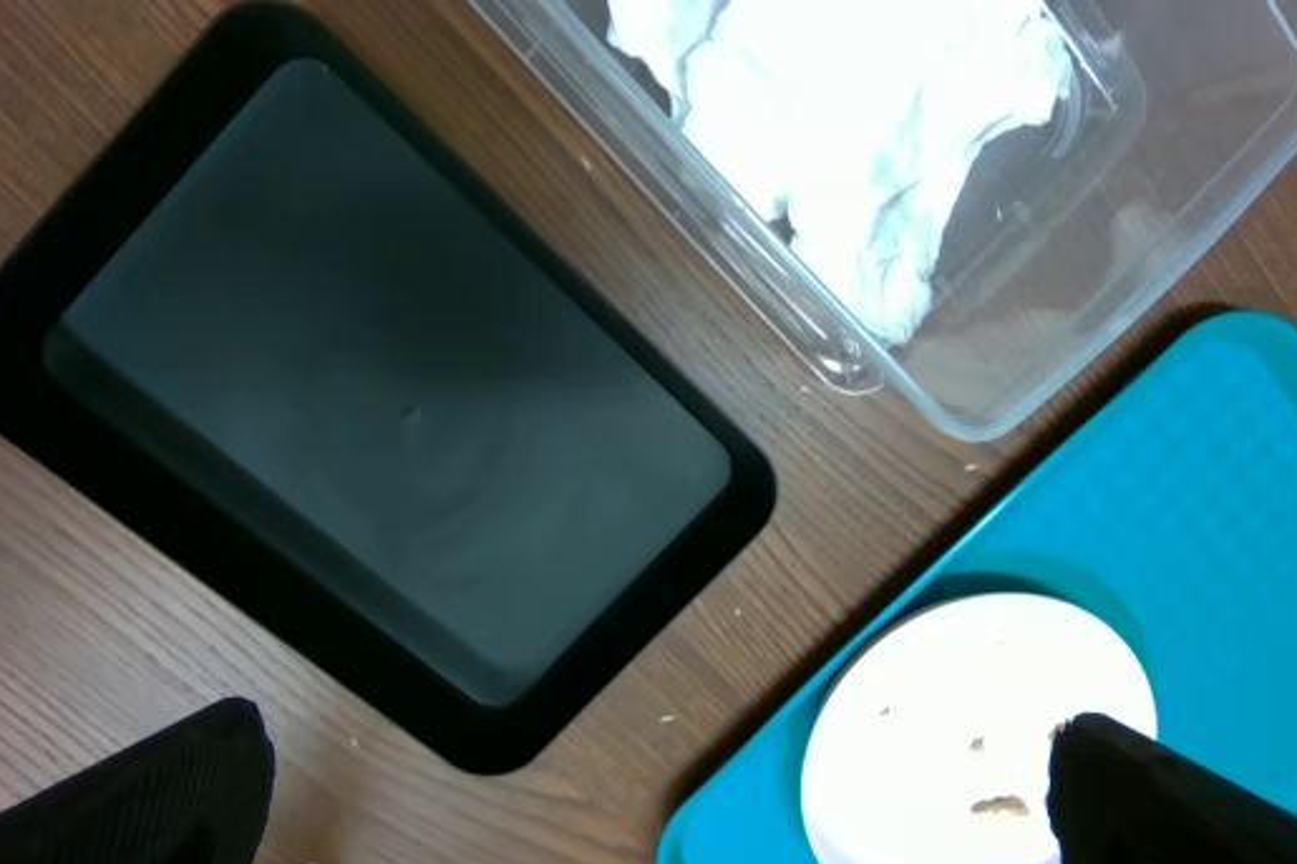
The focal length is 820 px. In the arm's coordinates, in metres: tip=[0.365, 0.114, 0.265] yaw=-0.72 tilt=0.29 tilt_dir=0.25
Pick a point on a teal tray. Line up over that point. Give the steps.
Teal tray: at (1220, 517)
Where the gripper would land: (563, 403)
Error right in the image: about 0.333 m
Error up in the image: about -0.063 m
Image right, in the arm's axes = (cos(yaw), sin(yaw)) = (cos(-0.72), sin(-0.72)) = (0.752, -0.659)
Image up, in the arm's axes = (-sin(yaw), cos(yaw)) = (0.659, 0.752)
Move = error right * image right + error up * image up = 0.333 * (0.752, -0.659) + (-0.063) * (0.659, 0.752) = (0.209, -0.267) m
Goal = tip + move = (0.365, 0.114) + (0.209, -0.267) = (0.574, -0.153) m
Distance to move = sqrt(0.209^2 + (-0.267)^2) = 0.339 m
Already lined up (within 0.02 m)? 0.339 >= 0.02, so no
